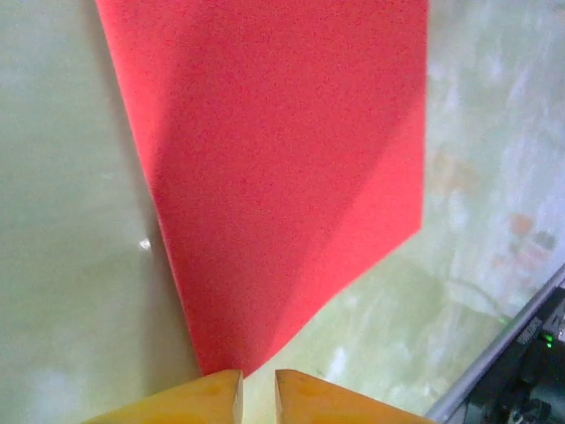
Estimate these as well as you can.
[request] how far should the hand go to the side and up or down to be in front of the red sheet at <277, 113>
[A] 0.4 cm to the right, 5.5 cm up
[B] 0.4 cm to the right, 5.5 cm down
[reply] [A]
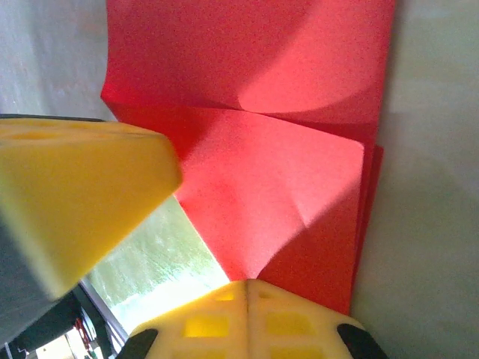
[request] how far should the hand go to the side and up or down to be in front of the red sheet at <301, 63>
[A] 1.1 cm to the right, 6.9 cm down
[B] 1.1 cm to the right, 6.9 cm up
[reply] [B]
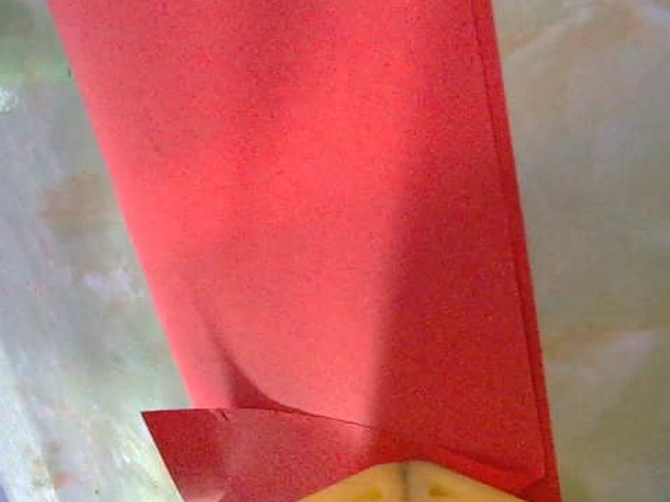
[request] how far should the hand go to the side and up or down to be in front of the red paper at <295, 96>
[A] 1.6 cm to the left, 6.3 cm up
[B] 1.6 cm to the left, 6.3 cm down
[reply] [A]
